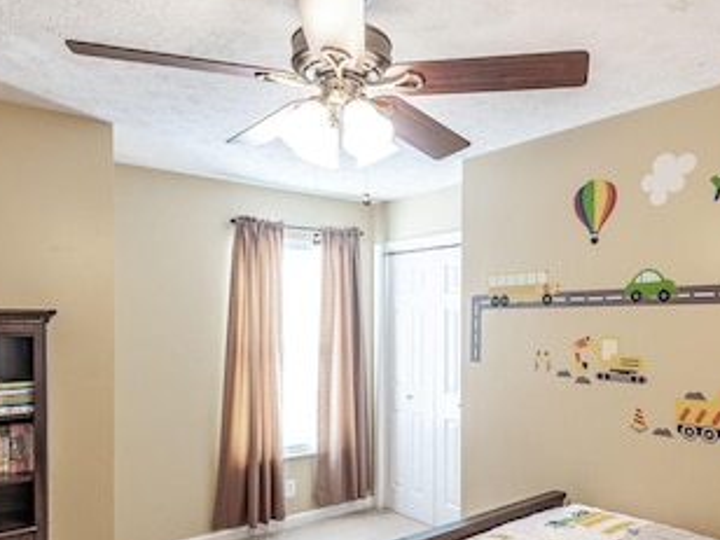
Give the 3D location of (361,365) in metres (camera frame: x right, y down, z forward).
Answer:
(0.03, 0.78, 4.70)

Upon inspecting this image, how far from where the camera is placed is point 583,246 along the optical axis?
2.96m

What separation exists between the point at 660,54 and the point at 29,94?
260 centimetres

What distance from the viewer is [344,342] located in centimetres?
461

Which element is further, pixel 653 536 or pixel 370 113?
pixel 653 536

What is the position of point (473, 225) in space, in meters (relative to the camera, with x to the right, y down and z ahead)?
(0.71, -0.25, 3.60)

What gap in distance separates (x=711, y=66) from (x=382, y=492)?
380cm

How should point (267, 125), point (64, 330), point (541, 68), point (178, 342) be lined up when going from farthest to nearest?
point (178, 342) > point (64, 330) > point (267, 125) > point (541, 68)

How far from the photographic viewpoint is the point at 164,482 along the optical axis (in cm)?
391

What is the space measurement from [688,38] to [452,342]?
261 centimetres

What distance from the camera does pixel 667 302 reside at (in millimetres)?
2556

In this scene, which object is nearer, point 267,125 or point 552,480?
point 267,125

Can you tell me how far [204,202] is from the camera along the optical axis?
165 inches

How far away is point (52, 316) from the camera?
2742 millimetres

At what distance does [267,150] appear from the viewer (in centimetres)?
348

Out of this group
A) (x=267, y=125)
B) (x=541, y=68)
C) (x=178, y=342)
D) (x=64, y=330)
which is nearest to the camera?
(x=541, y=68)

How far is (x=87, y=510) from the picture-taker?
292 centimetres

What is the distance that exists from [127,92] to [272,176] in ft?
4.79

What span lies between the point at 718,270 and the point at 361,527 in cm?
311

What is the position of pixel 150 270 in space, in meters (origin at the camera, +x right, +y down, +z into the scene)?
(-1.31, 0.02, 3.99)

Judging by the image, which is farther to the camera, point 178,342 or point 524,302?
point 178,342

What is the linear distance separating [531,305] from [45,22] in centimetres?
245

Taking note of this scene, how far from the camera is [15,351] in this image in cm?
280
